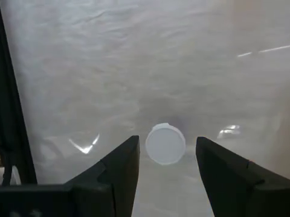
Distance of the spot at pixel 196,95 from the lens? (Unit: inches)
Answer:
roughly 7.4 in
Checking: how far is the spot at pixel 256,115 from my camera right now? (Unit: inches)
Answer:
roughly 7.0 in
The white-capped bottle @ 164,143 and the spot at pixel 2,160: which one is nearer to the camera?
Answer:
the white-capped bottle @ 164,143
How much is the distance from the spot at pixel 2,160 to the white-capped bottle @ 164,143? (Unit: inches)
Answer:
roughly 7.7 in
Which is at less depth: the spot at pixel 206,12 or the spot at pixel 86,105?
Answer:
the spot at pixel 206,12
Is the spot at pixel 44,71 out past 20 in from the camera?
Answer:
no
